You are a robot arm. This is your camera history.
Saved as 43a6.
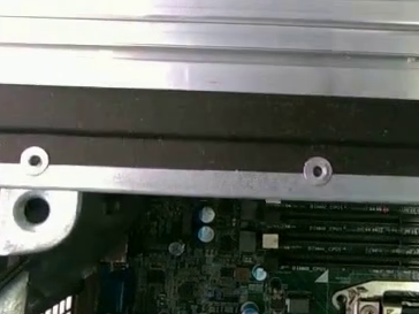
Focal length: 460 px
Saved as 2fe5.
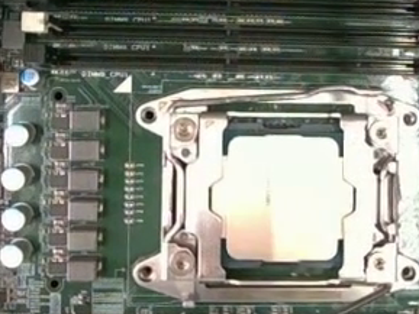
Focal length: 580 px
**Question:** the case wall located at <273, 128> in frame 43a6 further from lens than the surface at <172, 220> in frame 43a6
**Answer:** no

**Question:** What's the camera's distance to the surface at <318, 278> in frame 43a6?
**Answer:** about 9 inches

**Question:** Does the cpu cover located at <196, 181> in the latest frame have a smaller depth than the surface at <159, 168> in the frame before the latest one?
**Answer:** no

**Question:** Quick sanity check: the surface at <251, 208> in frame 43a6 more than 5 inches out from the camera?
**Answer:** yes

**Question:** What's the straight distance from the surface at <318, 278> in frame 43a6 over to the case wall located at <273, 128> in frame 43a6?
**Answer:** about 6 inches

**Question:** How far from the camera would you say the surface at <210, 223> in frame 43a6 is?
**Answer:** about 9 inches

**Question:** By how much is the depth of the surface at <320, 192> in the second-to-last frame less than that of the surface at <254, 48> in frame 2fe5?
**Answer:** 5 inches

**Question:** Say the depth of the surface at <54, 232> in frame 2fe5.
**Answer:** about 8 inches

